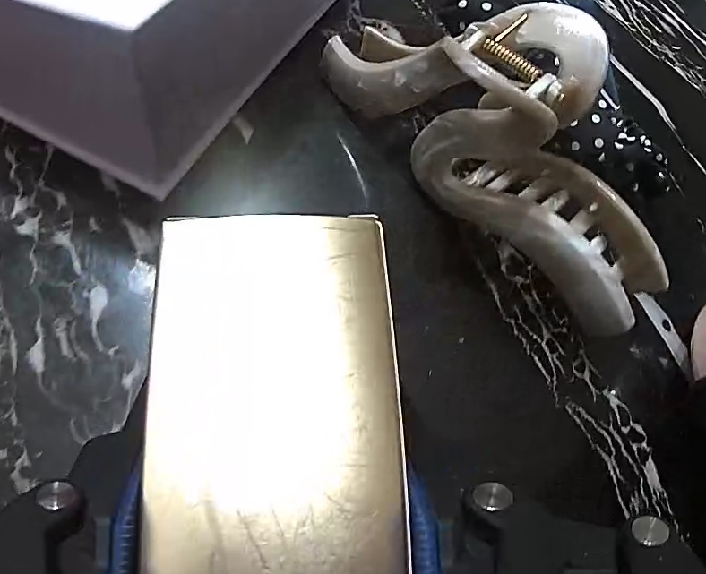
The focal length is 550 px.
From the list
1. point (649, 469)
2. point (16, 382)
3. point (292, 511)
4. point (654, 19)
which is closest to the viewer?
point (292, 511)

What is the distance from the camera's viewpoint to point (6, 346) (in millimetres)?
120

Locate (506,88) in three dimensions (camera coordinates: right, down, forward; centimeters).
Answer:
(3.6, -4.4, 11.7)

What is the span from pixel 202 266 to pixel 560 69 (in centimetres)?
10.0

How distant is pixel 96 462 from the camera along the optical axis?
0.272 feet

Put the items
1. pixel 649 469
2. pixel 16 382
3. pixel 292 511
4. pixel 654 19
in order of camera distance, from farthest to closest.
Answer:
1. pixel 654 19
2. pixel 649 469
3. pixel 16 382
4. pixel 292 511

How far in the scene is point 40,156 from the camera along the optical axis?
0.146 metres

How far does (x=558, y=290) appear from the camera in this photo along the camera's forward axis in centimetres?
15.3

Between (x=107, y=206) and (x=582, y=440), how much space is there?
0.489ft

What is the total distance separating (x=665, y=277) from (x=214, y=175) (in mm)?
136

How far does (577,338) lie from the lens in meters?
0.154

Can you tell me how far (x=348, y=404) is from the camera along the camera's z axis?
0.092m

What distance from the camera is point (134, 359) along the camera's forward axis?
127mm

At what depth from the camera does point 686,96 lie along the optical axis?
0.739 ft

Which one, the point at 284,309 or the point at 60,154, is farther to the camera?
the point at 60,154

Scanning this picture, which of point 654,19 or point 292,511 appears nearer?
point 292,511

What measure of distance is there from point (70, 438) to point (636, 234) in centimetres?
15.5

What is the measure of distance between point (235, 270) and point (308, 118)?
0.087 metres

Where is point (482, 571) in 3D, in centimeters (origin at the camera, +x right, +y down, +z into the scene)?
(2.0, 4.1, 7.0)

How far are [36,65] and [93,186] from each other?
0.133 feet

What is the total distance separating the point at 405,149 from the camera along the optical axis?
0.171 m

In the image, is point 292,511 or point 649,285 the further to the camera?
point 649,285

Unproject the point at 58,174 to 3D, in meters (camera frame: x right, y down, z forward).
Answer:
(-0.087, -0.033, 0.145)
